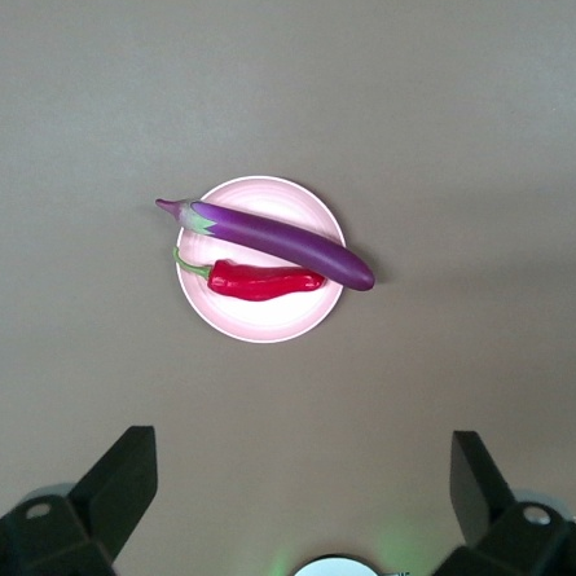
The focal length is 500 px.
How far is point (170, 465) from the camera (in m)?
0.668
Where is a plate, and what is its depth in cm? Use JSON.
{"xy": [284, 317], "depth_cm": 61.1}
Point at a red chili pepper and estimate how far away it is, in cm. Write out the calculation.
Position in the image: (251, 284)
Endpoints: (186, 270), (313, 289)
Apparent size = sqrt((313 - 186)**2 + (289 - 270)**2) = 128 px
Physical size ~ 14.9 cm
Depth = focal length * physical size / apparent size = 500 * 14.9 / 128 = 58.2 cm
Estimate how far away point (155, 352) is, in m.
0.633
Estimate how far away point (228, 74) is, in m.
0.559
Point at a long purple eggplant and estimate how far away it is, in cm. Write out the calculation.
Position in the image: (295, 245)
Endpoints: (163, 199), (374, 275)
Apparent size = sqrt((374 - 163)**2 + (275 - 199)**2) = 224 px
Physical size ~ 24.5 cm
Depth = focal length * physical size / apparent size = 500 * 24.5 / 224 = 54.7 cm
